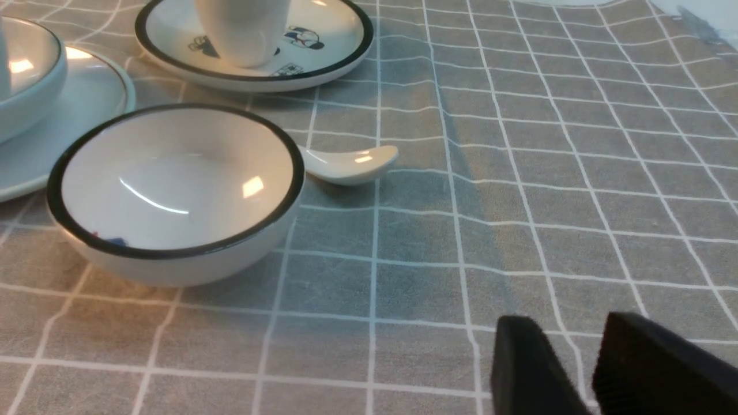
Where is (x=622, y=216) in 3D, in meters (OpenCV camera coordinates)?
(0.156, 0.000, 0.335)

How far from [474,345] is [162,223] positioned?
165 mm

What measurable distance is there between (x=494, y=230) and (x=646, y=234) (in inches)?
3.78

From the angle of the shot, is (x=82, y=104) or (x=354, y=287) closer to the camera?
(x=354, y=287)

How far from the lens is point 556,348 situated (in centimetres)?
26.0

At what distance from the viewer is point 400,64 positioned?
44.5cm

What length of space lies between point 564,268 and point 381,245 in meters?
0.10

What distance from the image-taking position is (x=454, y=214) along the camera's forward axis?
12.67 inches

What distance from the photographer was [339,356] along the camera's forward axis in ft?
0.80

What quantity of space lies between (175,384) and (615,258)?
245 millimetres

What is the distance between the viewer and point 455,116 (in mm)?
398

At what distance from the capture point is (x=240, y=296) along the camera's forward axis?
10.33 inches

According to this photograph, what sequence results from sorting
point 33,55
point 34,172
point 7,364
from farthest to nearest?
1. point 33,55
2. point 34,172
3. point 7,364

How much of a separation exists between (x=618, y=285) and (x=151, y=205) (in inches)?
10.03

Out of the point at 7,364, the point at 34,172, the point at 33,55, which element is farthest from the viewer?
the point at 33,55

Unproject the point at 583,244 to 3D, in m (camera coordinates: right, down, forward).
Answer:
(0.122, 0.016, 0.314)

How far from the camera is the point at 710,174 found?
0.38 m

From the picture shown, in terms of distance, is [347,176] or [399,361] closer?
[399,361]

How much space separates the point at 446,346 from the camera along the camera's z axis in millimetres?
254

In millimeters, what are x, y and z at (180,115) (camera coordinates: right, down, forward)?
(-107, -55, 282)

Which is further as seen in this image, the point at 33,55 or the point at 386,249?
the point at 33,55

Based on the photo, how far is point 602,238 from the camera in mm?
318

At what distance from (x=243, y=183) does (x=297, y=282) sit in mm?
61
